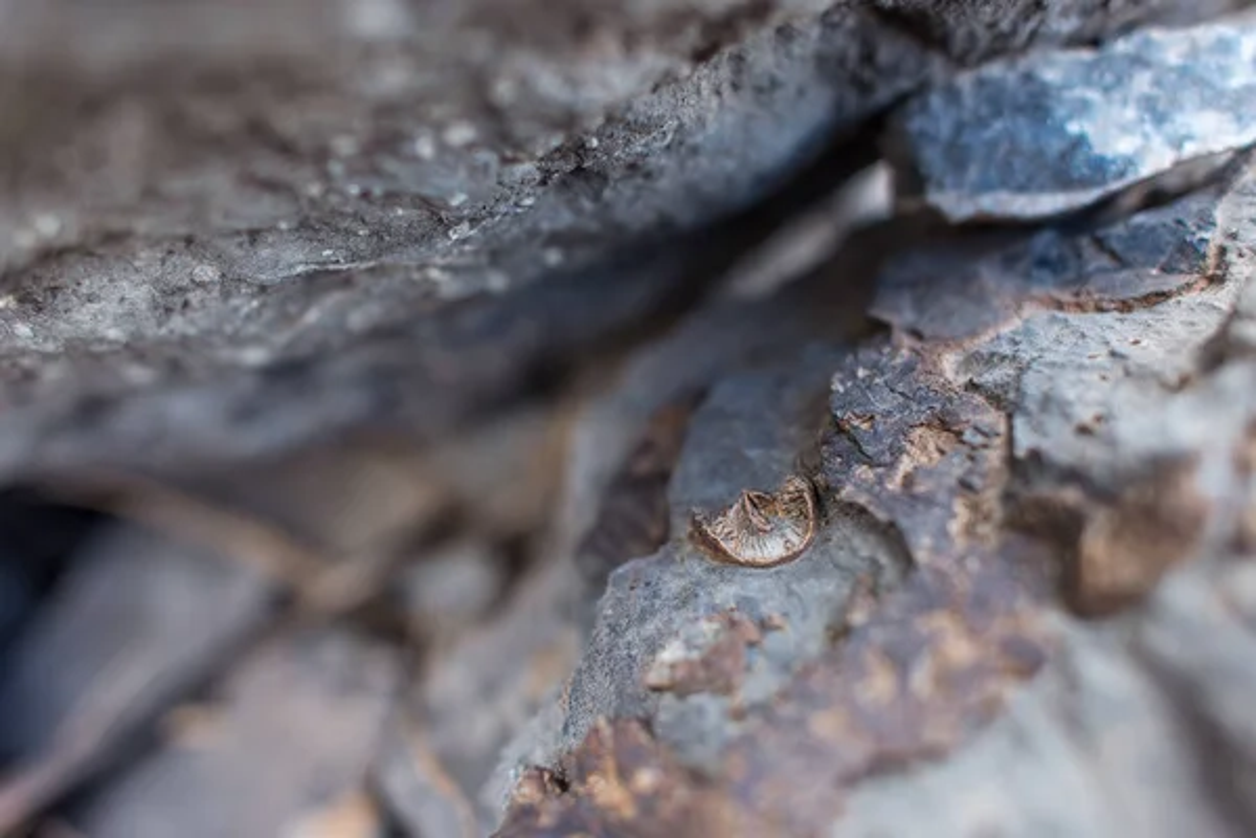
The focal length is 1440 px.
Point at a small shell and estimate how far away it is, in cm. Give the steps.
Location: (763, 526)
Endpoints: (700, 543), (815, 510)
Size in pixels = √((815 − 700)² + (543 − 510)²) = 120 px
True size ≈ 1.5 cm
Depth = focal length × true size ÷ size in pixels = 1440 × 1.5 ÷ 120 = 18.0 cm
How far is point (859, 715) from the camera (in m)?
0.156
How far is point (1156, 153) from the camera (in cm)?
18.8
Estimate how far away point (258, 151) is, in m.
0.152
